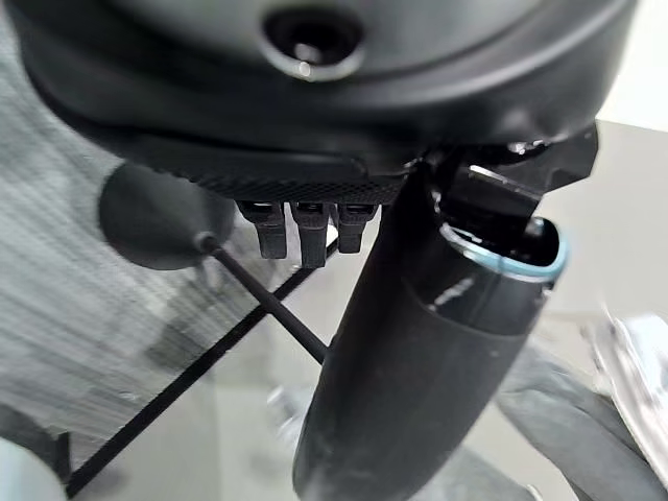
**Question:** Can you tell how far the spot at pixel (360, 295) is from the camera? Roughly is fine. Tell me briefly.
**Answer:** It's roughly 8 cm from the lens.

**Question:** In terms of depth, which comes first from the camera: the spot at pixel (471, 256) or the spot at pixel (13, 223)? Tell me briefly.
**Answer:** Going with the spot at pixel (471, 256).

**Question:** ok so the spot at pixel (457, 421) and the spot at pixel (374, 111), which one is further away from the camera in this shot
Tell me briefly.
**Answer:** I think the spot at pixel (457, 421).

**Question:** Is the spot at pixel (210, 406) in front of the spot at pixel (480, 364), as seen from the camera? Yes or no?
**Answer:** no

**Question:** Distance from the spot at pixel (480, 364) to the spot at pixel (210, 406)? Roughly is fine. Tell me briefly.
**Answer:** That's roughly 86 cm.

